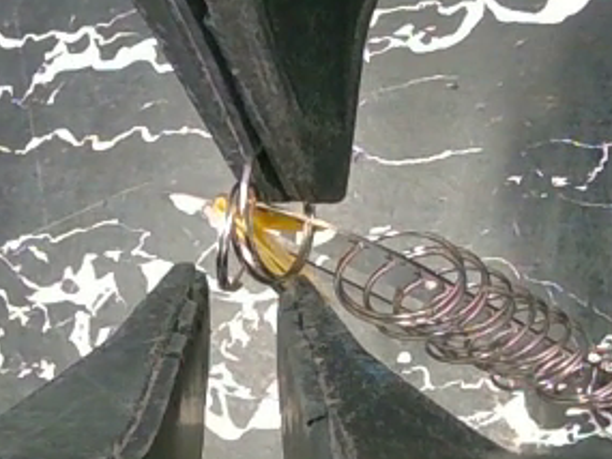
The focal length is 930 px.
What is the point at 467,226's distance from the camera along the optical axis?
301 mm

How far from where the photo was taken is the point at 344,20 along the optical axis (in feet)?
0.497

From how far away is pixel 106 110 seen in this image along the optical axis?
14.73 inches

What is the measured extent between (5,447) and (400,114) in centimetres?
25.6

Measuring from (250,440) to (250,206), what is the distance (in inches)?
6.94

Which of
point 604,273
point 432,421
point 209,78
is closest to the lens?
point 432,421

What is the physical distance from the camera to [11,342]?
363mm

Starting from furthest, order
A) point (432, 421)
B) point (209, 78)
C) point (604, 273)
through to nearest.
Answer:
point (604, 273), point (209, 78), point (432, 421)

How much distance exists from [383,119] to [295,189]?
0.588 feet

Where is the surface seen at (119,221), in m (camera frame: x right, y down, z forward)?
(-0.073, -0.003, 0.357)

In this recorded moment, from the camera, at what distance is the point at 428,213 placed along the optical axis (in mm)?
307

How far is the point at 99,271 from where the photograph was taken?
355 millimetres

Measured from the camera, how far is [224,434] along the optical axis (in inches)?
12.44

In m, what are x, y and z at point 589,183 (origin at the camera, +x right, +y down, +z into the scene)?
(0.086, -0.015, 0.289)

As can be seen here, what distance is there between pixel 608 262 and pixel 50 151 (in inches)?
8.82

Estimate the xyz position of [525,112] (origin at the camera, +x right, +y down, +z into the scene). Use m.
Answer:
(0.070, -0.038, 0.303)

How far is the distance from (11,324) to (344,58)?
0.255 meters

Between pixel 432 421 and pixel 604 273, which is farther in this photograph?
pixel 604 273

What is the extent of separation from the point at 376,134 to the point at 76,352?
139 mm

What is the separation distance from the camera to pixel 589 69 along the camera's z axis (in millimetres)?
298

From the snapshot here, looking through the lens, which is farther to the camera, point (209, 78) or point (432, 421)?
point (209, 78)

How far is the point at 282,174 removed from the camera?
0.485 ft
